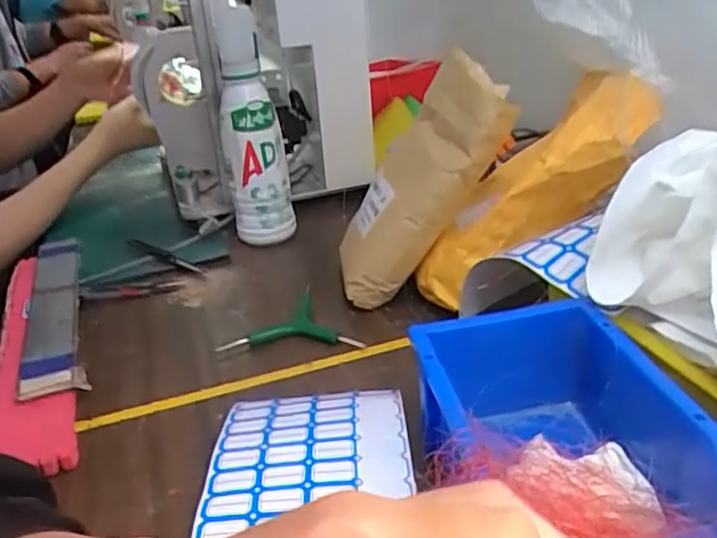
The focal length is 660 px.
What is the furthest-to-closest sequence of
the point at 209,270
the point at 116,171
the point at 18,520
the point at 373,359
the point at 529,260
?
the point at 116,171 → the point at 209,270 → the point at 373,359 → the point at 529,260 → the point at 18,520

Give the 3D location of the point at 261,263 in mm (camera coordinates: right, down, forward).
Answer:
(-106, -6, 721)

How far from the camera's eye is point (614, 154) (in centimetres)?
52.2

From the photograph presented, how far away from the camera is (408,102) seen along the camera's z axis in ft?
3.24

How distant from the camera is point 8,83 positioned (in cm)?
153.5

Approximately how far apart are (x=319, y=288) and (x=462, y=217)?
151 millimetres

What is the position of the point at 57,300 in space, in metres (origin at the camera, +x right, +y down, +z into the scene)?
(-0.276, 0.029, 0.606)

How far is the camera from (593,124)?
1.669ft

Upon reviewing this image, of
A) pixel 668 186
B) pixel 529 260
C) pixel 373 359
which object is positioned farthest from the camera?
pixel 373 359

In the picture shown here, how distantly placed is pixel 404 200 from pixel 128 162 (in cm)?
63.0

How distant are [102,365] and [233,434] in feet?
0.59

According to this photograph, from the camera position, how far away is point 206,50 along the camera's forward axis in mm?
707

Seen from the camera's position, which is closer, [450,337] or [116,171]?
[450,337]

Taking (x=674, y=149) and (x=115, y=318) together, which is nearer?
(x=674, y=149)

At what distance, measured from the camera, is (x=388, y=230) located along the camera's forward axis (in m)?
0.58

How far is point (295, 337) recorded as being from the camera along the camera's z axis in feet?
1.84

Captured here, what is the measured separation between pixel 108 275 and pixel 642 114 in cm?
53.4

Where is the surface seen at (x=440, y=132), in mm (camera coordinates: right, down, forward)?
(74, -124, 597)

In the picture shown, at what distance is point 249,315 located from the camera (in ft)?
2.02

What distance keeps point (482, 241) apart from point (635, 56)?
184mm

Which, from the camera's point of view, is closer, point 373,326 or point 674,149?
point 674,149

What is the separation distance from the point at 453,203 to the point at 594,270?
7.20 inches

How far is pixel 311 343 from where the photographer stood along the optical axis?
55.5 centimetres
